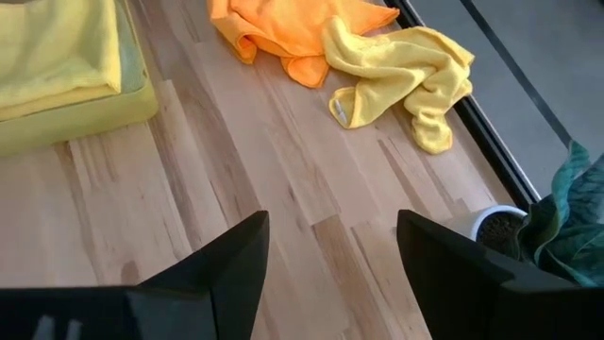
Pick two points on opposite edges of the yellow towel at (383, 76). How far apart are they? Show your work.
Real span: about 18.8 cm
Endpoints: (327, 60), (458, 99)
Span in pixels = sqrt((458 - 327)^2 + (99 - 60)^2) = 137 px
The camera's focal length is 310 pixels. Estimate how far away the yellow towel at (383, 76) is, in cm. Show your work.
Distance = focal length * real span / span in pixels = 310 * 18.8 / 137 = 42.5 cm
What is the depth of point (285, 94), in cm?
42.2
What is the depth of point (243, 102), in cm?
40.8
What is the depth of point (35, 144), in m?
0.34
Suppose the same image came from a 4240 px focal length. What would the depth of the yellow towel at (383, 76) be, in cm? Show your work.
Distance = focal length * real span / span in pixels = 4240 * 18.8 / 137 = 581.8 cm
